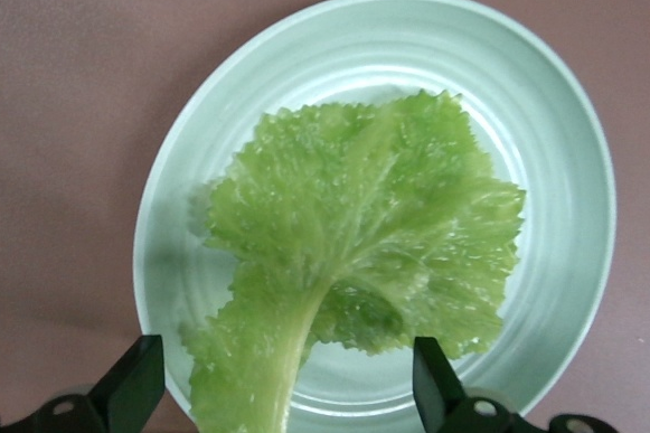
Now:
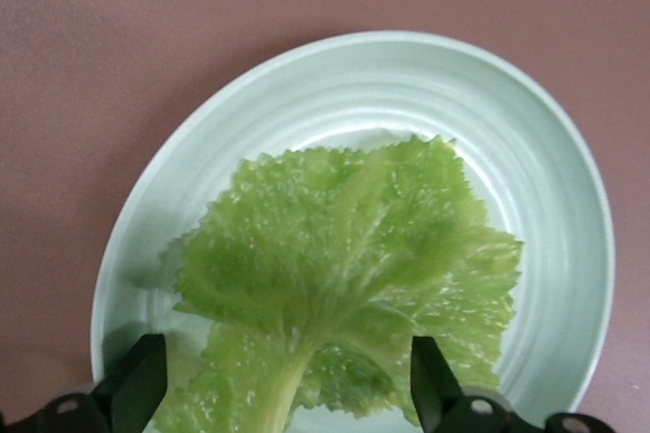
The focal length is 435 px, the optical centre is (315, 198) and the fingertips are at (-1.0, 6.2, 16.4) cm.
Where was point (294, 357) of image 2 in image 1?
[311, 292]
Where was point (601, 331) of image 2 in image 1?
[603, 280]
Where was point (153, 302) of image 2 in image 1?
[185, 238]
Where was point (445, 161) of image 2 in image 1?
[452, 115]
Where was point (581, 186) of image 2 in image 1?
[584, 140]
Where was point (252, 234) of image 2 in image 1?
[273, 182]
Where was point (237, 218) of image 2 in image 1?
[259, 167]
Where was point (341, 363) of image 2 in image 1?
[355, 303]
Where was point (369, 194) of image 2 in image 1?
[380, 143]
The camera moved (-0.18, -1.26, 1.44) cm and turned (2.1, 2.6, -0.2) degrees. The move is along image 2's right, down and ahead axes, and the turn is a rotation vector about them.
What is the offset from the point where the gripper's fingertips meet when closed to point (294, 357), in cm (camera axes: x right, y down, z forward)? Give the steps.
Same point in image 1: (311, 292)
Lens distortion: small
Without the rotation = (311, 292) rotated by (-2.1, -2.6, 0.2) degrees = (291, 309)
Shift in y = 309 − 357 = -48 px
Pixels from centre = 309 − 198 = 111 px
Depth = (focal length × move down − pixels from centre × move ahead) / shift = (435 × (-1.26) − 111 × 1.44) / (-48) = (-548.1 − 159.84) / (-48) = -707.94 / (-48) = 14.7 cm
Right of the camera = (x − centre x) × depth / focal length = (294 − 315) × 14.7 / 435 = -0.7 cm
Down from the camera = (y − centre y) × depth / focal length = (357 − 198) × 14.7 / 435 = 5.4 cm
Offset = (right, down, depth) − fingertips = (-0.7, 5.4, 14.7) − (-1.0, 6.2, 16.4) = (0.3, -0.8, -1.7) cm
Between the fingers? yes
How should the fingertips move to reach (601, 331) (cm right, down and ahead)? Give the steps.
Same point in image 1: (603, 280)
Lens distortion: small
Without the rotation = (603, 280) rotated by (-2.1, -2.6, 0.2) degrees = (577, 295)
Shift in y = 295 − 331 = -36 px
Pixels from centre = 295 − 198 = 97 px
Depth = (focal length × move down − pixels from centre × move ahead) / shift = (435 × (-1.26) − 97 × 1.44) / (-36) = (-548.1 − 139.68) / (-36) = -687.78 / (-36) = 19.1 cm
Right of the camera ≈ 12.7 cm
Down from the camera ≈ 5.9 cm
Offset = (right, down, depth) − fingertips = (12.7, 5.9, 19.1) − (-1.0, 6.2, 16.4) = (13.7, -0.3, 2.7) cm
Between the fingers? no
